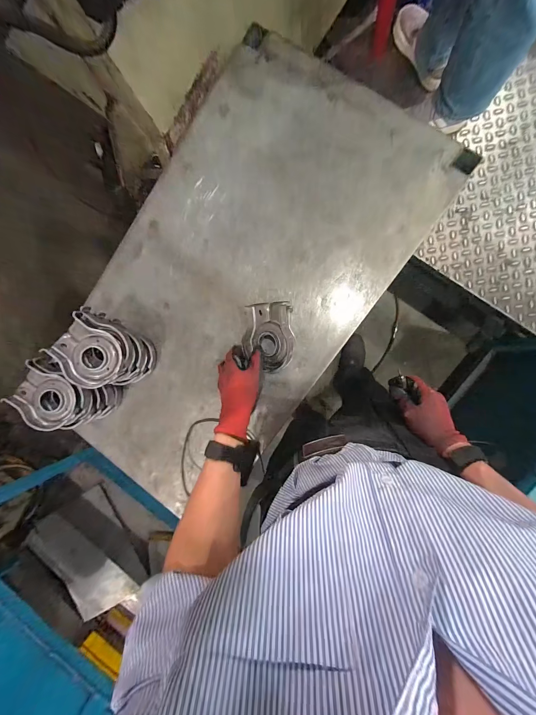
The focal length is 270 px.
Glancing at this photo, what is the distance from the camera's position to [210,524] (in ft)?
1.07

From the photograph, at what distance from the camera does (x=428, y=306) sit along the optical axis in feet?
3.94

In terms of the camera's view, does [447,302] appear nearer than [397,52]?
No

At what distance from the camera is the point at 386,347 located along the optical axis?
123.3 centimetres

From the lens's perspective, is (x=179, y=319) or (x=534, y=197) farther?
(x=534, y=197)

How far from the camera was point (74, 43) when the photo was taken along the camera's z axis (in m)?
0.32

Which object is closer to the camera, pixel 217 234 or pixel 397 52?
pixel 217 234

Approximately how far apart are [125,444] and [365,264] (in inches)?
24.67

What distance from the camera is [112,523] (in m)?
1.27

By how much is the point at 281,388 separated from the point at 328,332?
14.3 centimetres

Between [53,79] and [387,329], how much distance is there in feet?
5.32

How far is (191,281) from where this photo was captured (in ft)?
1.83

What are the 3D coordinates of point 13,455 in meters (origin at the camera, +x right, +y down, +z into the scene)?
(-1.455, 0.559, 1.547)

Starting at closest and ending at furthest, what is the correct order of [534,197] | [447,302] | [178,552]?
[178,552], [534,197], [447,302]

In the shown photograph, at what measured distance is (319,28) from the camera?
30.53 inches

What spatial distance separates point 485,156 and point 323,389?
0.99 metres

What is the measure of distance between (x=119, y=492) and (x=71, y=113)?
164.3 cm

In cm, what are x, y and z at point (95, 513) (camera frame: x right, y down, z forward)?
(-79.7, 72.3, 125.1)

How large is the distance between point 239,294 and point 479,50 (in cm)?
74.2

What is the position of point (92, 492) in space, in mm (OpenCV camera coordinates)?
(-814, 622, 1250)

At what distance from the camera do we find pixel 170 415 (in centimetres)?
58.4

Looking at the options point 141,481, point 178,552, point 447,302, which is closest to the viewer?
point 178,552

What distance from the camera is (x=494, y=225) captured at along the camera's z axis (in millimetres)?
855
